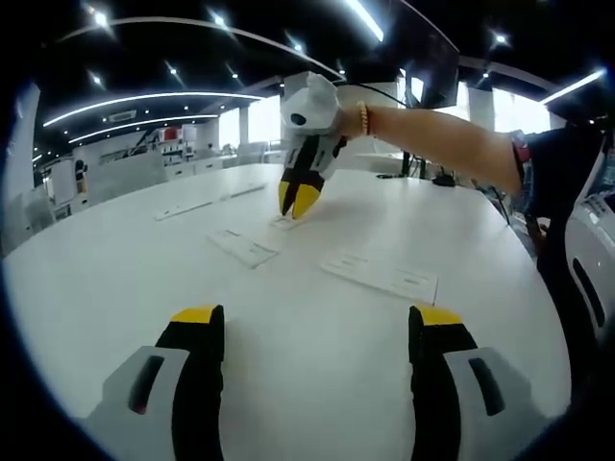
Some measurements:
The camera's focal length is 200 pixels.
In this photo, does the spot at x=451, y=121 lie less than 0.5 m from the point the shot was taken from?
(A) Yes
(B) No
A
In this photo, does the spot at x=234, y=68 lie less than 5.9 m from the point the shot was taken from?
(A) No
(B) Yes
B
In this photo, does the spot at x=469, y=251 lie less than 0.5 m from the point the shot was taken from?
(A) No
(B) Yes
B
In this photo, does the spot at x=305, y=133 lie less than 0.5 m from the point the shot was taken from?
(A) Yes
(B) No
A
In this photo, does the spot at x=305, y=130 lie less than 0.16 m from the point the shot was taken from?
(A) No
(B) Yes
A
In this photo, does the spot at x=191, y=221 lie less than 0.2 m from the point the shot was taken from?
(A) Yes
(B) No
B
